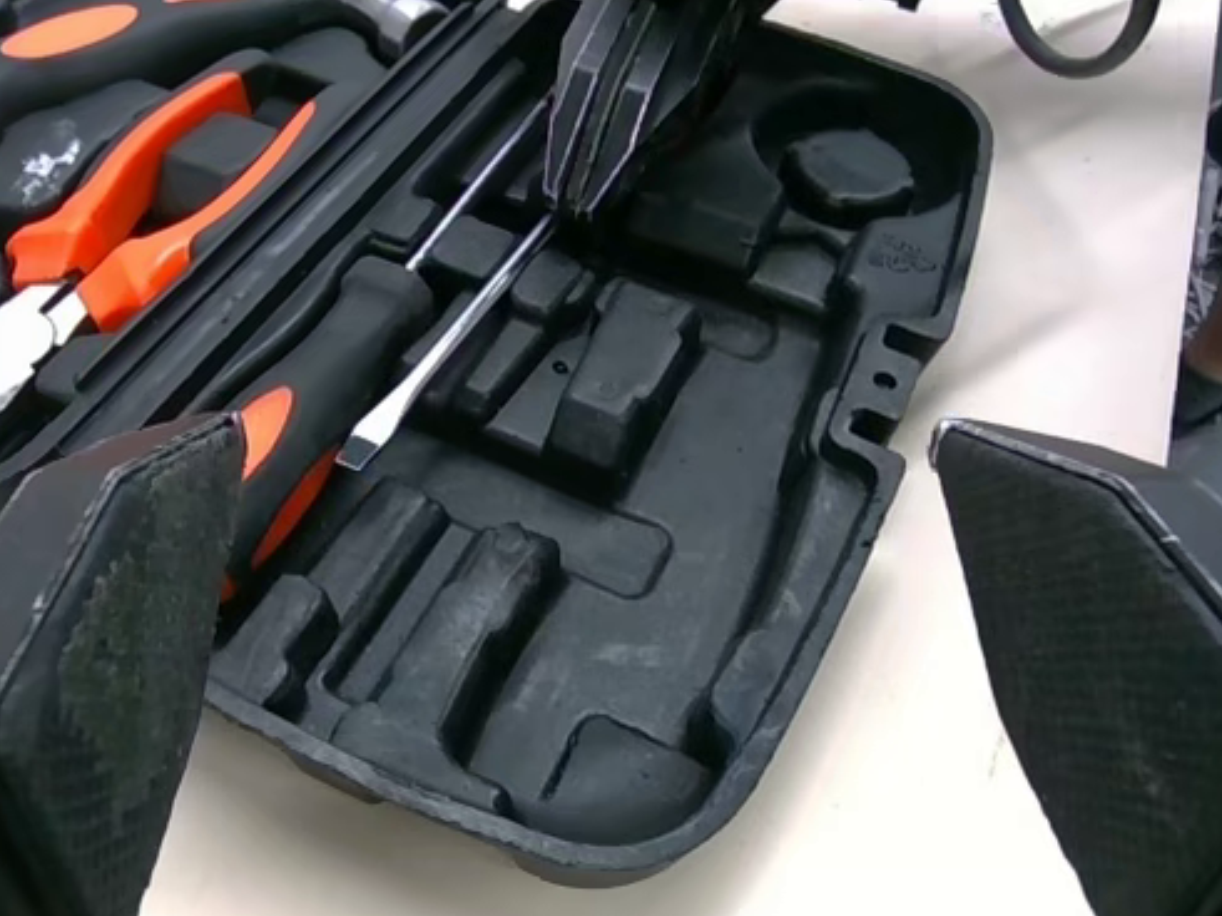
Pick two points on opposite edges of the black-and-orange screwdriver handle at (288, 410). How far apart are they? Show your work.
Actual size: about 2.1 cm
Edges: (252, 387), (340, 444)
Apparent size = sqrt((340 - 252)^2 + (444 - 387)^2) = 105 px
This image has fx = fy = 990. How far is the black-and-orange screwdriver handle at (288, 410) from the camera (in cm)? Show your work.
Distance = focal length * actual size / apparent size = 990 * 2.1 / 105 = 19.8 cm
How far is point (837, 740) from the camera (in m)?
0.195
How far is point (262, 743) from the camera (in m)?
0.195
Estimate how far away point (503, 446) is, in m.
0.219
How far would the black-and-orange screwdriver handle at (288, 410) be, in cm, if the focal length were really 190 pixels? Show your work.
Distance = focal length * actual size / apparent size = 190 * 2.1 / 105 = 3.8 cm
